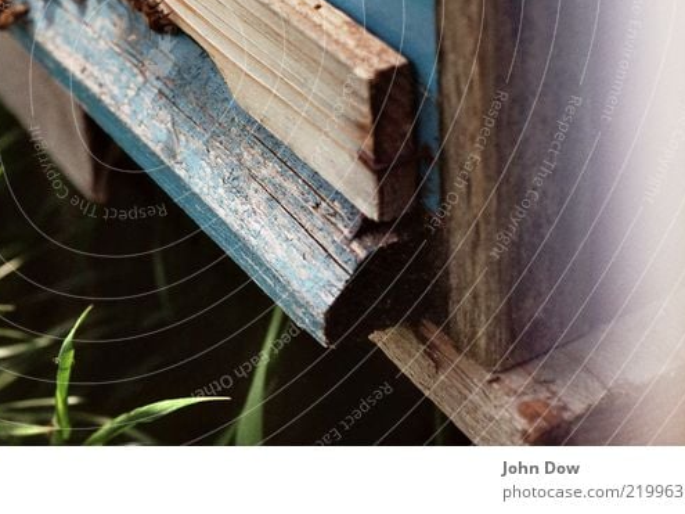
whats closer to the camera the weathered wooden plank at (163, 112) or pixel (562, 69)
Pixel (562, 69) is nearer the lens.
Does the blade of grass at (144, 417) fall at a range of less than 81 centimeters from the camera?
no
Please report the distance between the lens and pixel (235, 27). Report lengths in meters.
The depth is 0.966 meters.
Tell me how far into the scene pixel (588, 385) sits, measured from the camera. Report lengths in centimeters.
I'd say 95.6 centimeters.
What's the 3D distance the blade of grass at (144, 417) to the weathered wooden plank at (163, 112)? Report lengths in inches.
approx 6.1 inches
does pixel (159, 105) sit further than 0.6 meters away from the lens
yes
